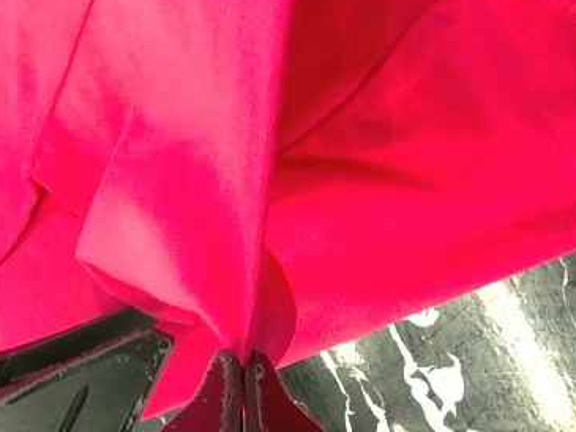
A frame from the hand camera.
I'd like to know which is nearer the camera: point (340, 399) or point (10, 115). Point (340, 399)
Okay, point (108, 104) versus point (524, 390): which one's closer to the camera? Point (524, 390)
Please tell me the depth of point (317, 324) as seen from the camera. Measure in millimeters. About 234 millimetres
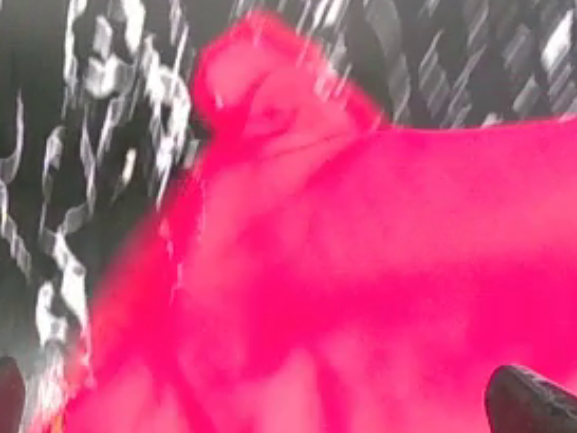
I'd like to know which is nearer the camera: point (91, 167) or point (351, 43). Point (91, 167)
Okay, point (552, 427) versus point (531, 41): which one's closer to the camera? Point (552, 427)
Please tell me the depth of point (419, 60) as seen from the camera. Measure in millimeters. About 528 millimetres
